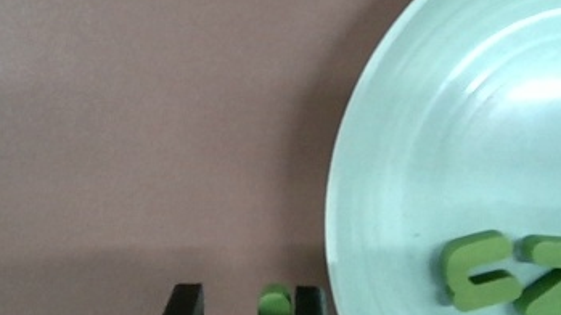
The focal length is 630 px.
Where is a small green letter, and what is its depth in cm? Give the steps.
Location: (465, 254)
Edges: (472, 235), (488, 306)
Span in the image = √((488 − 472)² + (306 − 235)²) = 73 px
Actual span ≈ 2.4 cm
Distance = focal length × actual span / span in the image = 630 × 2.4 / 73 = 20.7 cm
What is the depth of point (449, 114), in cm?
21.2
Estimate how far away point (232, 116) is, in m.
0.212
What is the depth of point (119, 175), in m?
0.210
